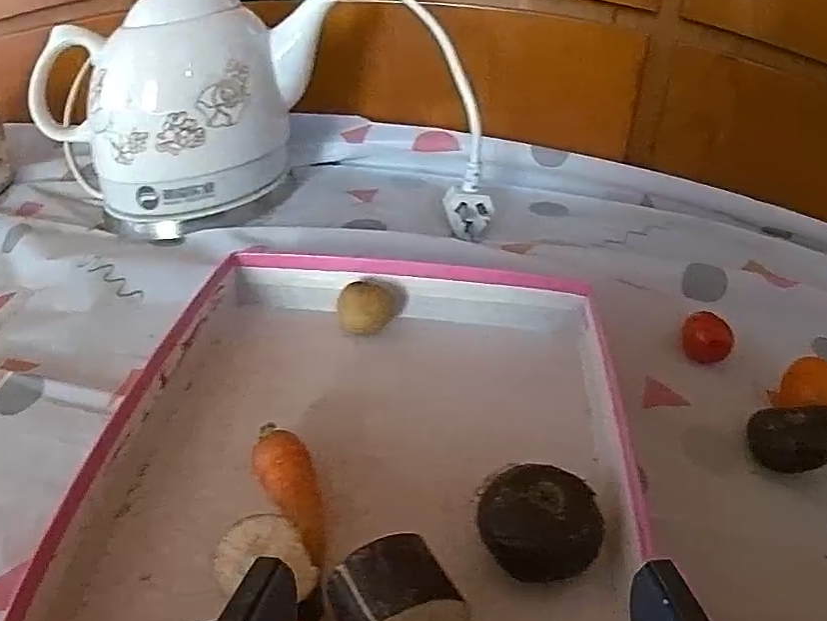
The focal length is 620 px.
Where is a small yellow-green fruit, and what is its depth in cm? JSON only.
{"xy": [369, 304], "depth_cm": 29.1}
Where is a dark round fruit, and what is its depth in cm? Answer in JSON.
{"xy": [541, 525], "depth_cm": 19.1}
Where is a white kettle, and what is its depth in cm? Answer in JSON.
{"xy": [192, 87], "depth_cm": 31.9}
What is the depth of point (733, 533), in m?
0.229
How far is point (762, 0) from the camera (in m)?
0.369
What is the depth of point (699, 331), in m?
0.311
